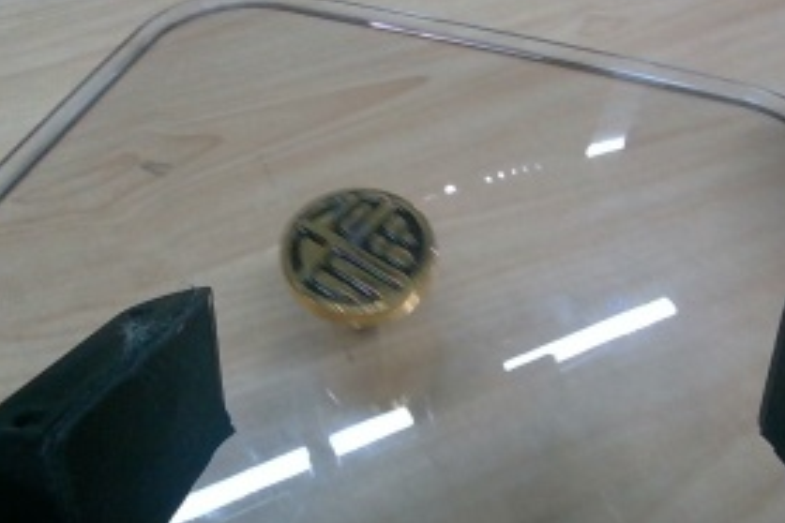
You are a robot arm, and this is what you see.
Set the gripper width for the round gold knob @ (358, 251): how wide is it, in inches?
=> I'd say 1.2 in.
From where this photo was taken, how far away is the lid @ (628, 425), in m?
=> The depth is 0.143 m.
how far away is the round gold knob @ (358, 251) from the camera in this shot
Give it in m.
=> Looks like 0.129 m.
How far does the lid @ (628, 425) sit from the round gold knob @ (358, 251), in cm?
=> Around 7.5 cm, point to point.
